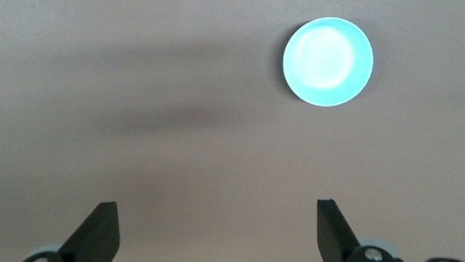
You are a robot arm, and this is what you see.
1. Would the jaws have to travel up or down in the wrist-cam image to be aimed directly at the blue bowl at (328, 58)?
up
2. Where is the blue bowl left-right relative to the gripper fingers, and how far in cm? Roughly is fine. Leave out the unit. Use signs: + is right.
14
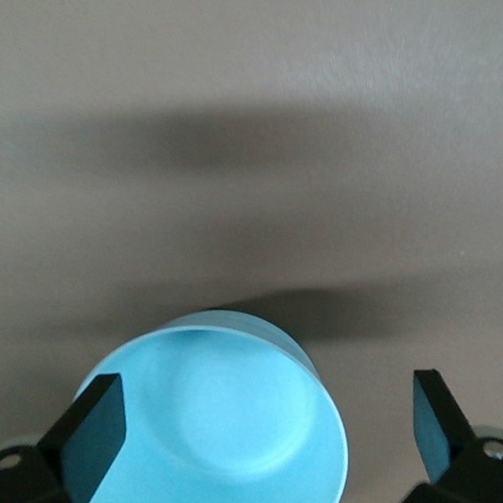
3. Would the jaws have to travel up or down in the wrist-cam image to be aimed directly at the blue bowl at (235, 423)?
down
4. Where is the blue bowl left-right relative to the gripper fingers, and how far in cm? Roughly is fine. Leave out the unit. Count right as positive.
-2
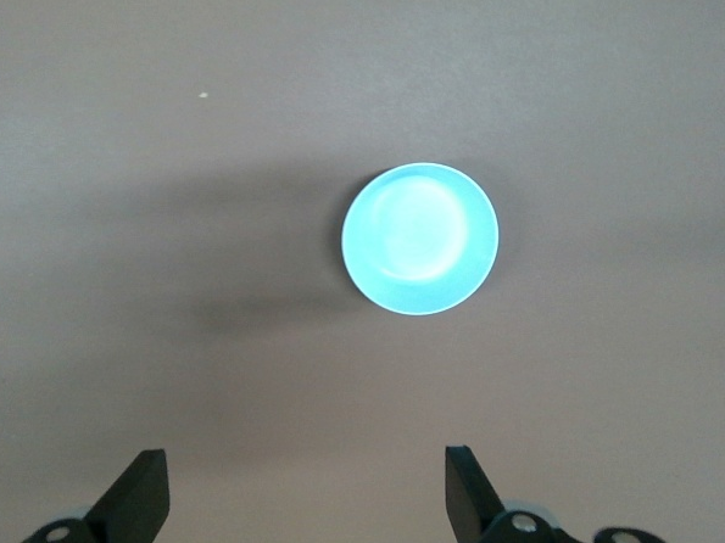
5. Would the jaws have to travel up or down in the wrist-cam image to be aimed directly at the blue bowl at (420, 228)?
up
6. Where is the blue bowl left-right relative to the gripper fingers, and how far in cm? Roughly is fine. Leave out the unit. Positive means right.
8
